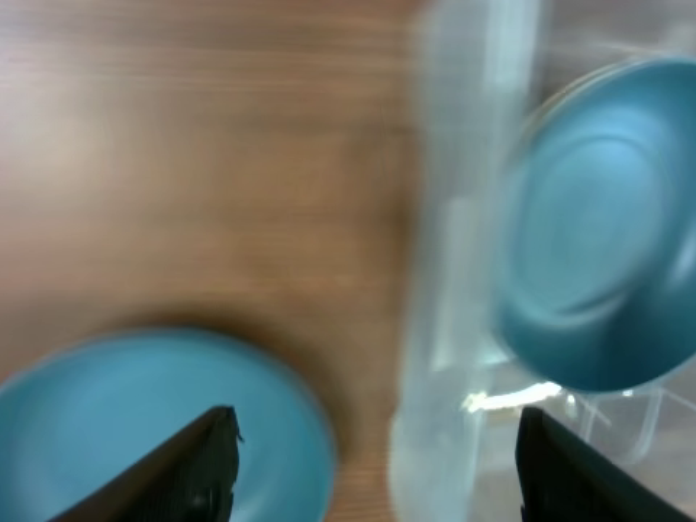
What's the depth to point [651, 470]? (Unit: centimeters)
40.1 centimetres.
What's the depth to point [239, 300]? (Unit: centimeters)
29.7 centimetres.
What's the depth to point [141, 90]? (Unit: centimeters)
25.7 centimetres.
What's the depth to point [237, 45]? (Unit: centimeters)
25.7 centimetres.
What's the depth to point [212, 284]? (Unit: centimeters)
29.2 centimetres.
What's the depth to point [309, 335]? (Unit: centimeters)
31.1 centimetres.
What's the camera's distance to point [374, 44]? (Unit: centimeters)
26.7 centimetres.
